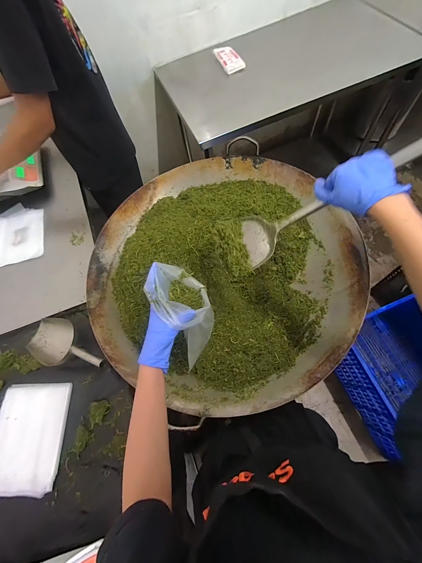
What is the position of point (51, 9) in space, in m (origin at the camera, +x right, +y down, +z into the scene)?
(-0.402, -0.686, 0.583)

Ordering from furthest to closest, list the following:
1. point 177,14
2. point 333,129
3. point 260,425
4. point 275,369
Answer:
point 333,129 → point 177,14 → point 275,369 → point 260,425

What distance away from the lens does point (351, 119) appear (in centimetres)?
173.1

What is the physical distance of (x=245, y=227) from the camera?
511 mm

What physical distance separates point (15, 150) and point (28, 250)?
0.31 m

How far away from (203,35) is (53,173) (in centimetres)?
109.6

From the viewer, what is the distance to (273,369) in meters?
0.61

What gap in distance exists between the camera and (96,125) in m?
0.82

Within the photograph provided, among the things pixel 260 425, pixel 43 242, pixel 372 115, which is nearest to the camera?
pixel 260 425

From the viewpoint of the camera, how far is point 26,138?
67.4cm

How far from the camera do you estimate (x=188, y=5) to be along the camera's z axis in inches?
44.03

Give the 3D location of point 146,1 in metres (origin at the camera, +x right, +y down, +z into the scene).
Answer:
(-0.294, -1.267, 1.049)

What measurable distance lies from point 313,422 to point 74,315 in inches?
28.59

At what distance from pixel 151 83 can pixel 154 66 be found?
8.4 centimetres

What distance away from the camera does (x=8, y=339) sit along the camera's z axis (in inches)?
27.98

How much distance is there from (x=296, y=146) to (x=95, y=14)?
1.58 m

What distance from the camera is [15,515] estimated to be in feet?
1.75

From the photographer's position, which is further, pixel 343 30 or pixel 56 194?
pixel 343 30

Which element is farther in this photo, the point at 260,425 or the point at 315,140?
the point at 315,140

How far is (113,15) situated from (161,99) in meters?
0.39

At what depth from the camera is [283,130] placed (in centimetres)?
195.8

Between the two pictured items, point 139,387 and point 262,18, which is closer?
point 139,387

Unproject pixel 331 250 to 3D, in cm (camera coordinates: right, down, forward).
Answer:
(36.6, -9.4, 70.2)
